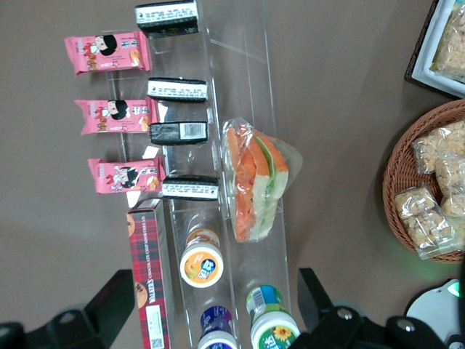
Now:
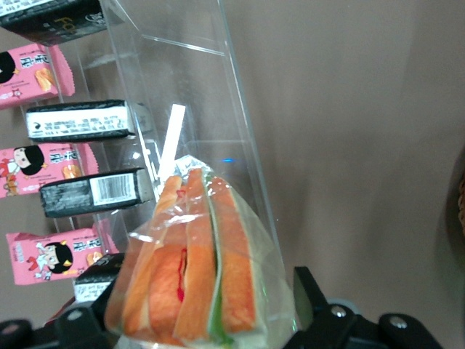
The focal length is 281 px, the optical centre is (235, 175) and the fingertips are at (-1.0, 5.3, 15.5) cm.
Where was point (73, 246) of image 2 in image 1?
[140, 171]
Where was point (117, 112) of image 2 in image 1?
[201, 87]
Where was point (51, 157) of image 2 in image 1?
[132, 109]
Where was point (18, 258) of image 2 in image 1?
[100, 175]
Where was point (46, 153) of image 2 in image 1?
[129, 106]
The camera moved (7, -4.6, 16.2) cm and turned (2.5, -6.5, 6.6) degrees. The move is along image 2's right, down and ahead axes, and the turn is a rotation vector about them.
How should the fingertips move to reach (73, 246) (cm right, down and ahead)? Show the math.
In image 1: (140, 171)
Lens distortion: small
Without the rotation = (140, 171) rotated by (-2.5, 6.5, -6.6) degrees = (175, 192)
Shift in x = 175 - 73 = 102 px
Pixels from centre = 175 - 235 = -60 px
Depth = (focal length * move right - pixels from centre * move ahead) / shift = (281 * 7 - (-60) * 16.2) / 102 = (1967 - (-972)) / 102 = 2939 / 102 = 28.8 cm
Right of the camera: about -16.8 cm
Down from the camera: about 7.5 cm
From the fingertips = (right, down, depth) - fingertips = (-16.8, 7.5, 28.8) - (-1.0, 5.3, 15.5) = (-15.8, 2.2, 13.3) cm
If I closed now, would that point be between the fingertips? no
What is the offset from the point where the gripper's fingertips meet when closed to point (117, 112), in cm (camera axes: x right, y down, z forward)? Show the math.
In image 1: (201, 87)
Lens distortion: small
Without the rotation = (201, 87) rotated by (-2.5, 6.5, -6.6) degrees = (224, 104)
Shift in x = 224 - 117 = 107 px
Pixels from centre = 224 - 235 = -11 px
Depth = (focal length * move right - pixels from centre * move ahead) / shift = (281 * 7 - (-11) * 16.2) / 107 = (1967 - (-178.2)) / 107 = 2145.2 / 107 = 20.0 cm
Right of the camera = (x - centre x) * depth / focal length = (117 - 235) * 20.0 / 281 = -8.4 cm
Down from the camera = (y - centre y) * depth / focal length = (112 - 175) * 20.0 / 281 = -4.5 cm
From the fingertips = (right, down, depth) - fingertips = (-8.4, -4.5, 20.0) - (-1.0, 5.3, 15.5) = (-7.4, -9.8, 4.5) cm
If I closed now, would that point be between the fingertips? no
